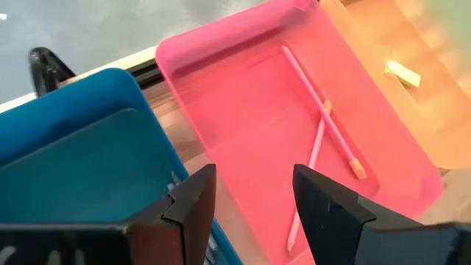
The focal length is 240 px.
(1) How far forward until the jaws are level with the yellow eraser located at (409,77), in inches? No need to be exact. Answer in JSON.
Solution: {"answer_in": 9}
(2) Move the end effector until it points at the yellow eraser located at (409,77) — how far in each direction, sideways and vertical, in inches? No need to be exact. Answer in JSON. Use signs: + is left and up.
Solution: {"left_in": -9, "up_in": 1}
